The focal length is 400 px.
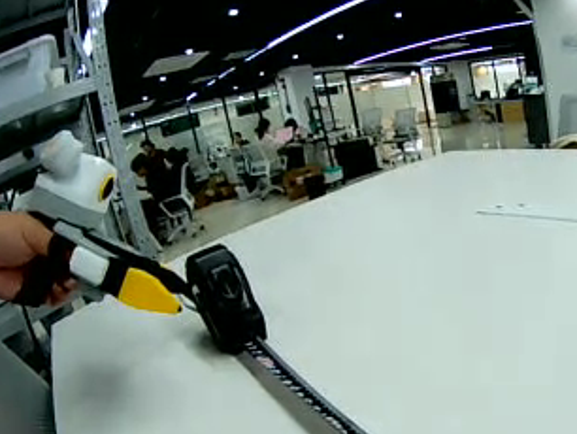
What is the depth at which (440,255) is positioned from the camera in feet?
1.36

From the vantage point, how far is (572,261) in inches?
12.26

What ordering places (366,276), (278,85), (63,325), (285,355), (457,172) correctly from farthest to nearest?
(278,85)
(457,172)
(63,325)
(366,276)
(285,355)

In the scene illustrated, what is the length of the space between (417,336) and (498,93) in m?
5.96

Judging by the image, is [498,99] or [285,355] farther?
[498,99]

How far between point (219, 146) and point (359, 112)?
2.08 m

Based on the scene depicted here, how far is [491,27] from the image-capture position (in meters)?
5.00

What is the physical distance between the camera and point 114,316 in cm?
53.5

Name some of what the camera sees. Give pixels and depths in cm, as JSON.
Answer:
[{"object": "case", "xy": [225, 297], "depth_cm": 33.2}]

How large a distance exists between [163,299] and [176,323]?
148mm

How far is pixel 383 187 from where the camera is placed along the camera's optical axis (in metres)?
0.86

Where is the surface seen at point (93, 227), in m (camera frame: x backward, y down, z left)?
(-0.364, 0.003, 0.195)

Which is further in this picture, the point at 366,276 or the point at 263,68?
the point at 263,68

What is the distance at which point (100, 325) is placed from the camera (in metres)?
0.52

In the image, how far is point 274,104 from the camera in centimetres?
585.7

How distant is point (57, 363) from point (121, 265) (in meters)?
0.25

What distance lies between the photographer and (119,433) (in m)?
0.26

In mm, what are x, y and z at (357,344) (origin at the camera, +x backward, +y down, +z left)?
(-295, 99, -52)
